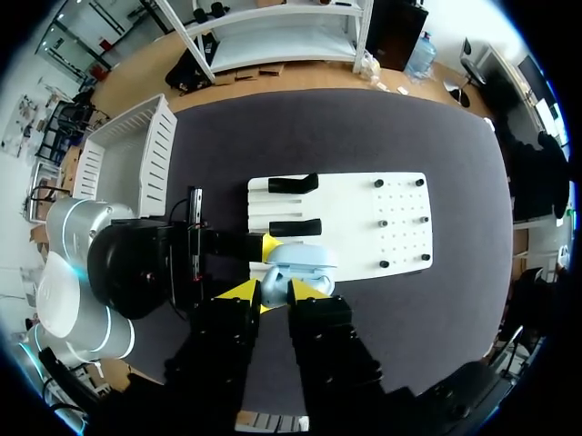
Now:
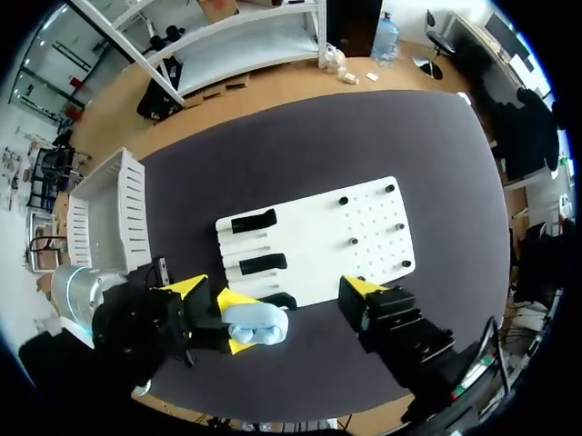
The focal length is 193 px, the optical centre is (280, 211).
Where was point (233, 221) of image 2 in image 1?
[270, 180]
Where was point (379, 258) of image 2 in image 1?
[403, 246]
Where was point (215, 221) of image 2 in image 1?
[248, 179]
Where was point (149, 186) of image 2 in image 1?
[177, 139]
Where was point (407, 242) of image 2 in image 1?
[428, 237]
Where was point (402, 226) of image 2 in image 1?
[426, 219]
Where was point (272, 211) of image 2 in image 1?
[315, 175]
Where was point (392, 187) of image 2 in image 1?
[422, 182]
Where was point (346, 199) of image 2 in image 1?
[381, 182]
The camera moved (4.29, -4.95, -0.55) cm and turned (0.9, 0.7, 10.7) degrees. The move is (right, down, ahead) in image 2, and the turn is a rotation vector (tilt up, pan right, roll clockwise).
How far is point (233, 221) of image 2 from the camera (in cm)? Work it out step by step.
Match in image 1: (270, 180)
Lens distortion: small
Without the rotation = (270, 180) rotated by (-0.9, -0.7, -10.7) degrees = (262, 186)
Disparity in y = 186 − 221 = -35 px
Pixels from centre = 186 − 211 = -25 px
Depth = (focal length × move down − pixels from centre × move ahead) / disparity = (193 × (-4.95) − (-25) × (-0.55)) / (-35) = (-955.35 − 13.75) / (-35) = -969.1 / (-35) = 27.7 cm
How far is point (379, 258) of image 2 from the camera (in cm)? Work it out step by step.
Match in image 1: (403, 246)
Lens distortion: too large to triangulate
Depth ≈ 25.7 cm
